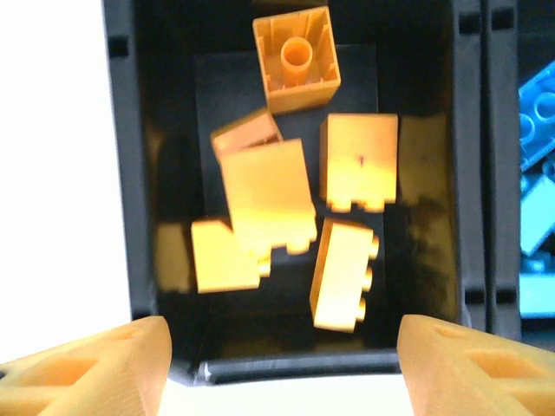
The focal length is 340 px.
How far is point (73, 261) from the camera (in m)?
0.194
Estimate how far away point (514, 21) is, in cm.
10.7
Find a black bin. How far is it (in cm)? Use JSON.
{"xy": [184, 64], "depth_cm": 16.3}
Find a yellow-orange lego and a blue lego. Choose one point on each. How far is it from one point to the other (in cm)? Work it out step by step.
Yellow-orange lego: at (357, 142), depth ≈ 15.6 cm
Blue lego: at (536, 94), depth ≈ 16.3 cm
Gap in the image plane ≈ 9.2 cm
Depth gap = 16.3 - 15.6 = 0.7 cm
Distance = √(gap in the image plane² + depth gap²) = √(9.2² + 0.7²) = 9.2 cm
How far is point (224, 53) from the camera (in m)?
0.181
